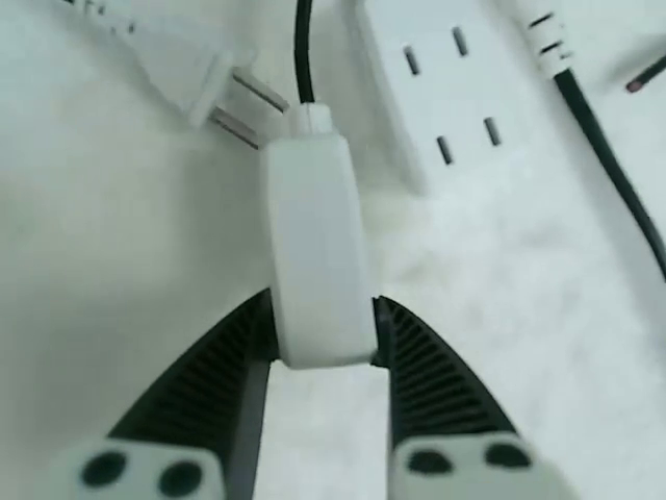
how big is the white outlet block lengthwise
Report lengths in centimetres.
6.3 centimeters.
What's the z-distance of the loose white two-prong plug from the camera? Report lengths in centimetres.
13.6 centimeters.
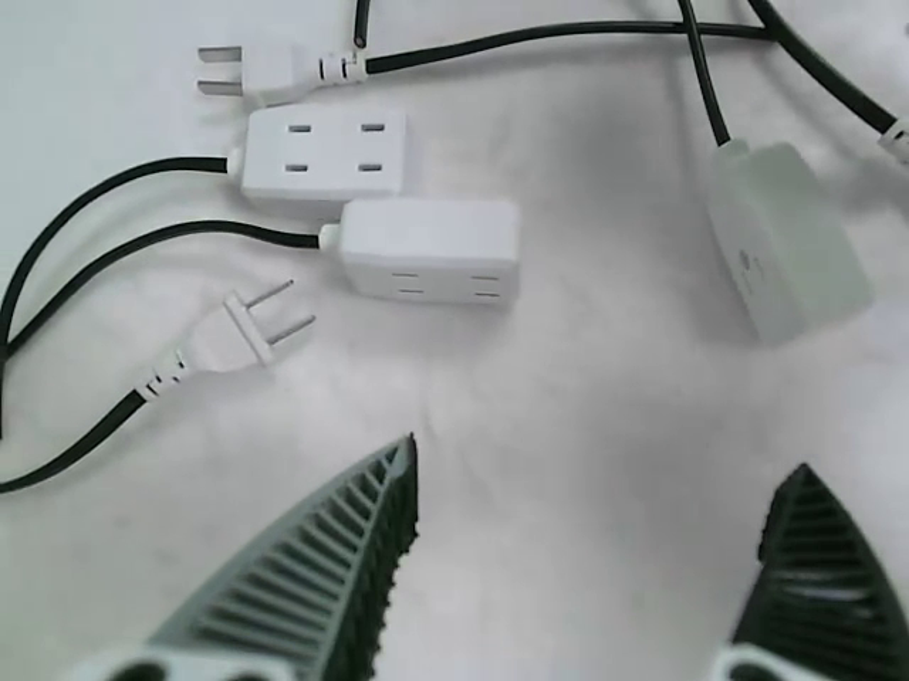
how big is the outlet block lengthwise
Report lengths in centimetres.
4.6 centimeters.
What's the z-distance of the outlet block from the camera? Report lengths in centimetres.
15.7 centimeters.
